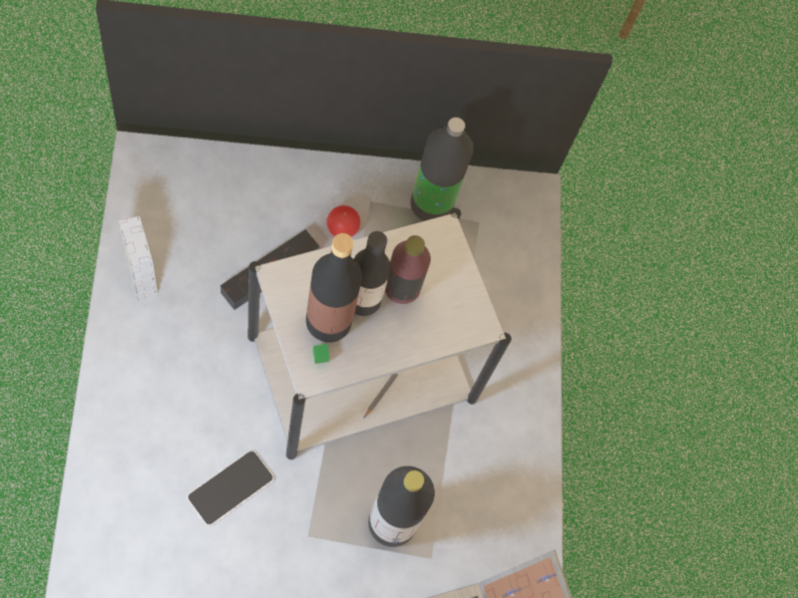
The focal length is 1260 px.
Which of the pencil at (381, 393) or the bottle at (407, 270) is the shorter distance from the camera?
It looks like the bottle is nearer.

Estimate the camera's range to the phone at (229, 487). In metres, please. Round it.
It's 2.3 m away.

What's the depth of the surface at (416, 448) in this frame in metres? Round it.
It's about 2.3 m away.

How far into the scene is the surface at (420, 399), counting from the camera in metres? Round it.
Roughly 2.4 m from the viewpoint.

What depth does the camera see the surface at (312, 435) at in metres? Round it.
2.3 m, roughly.

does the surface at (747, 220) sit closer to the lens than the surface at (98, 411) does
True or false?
false

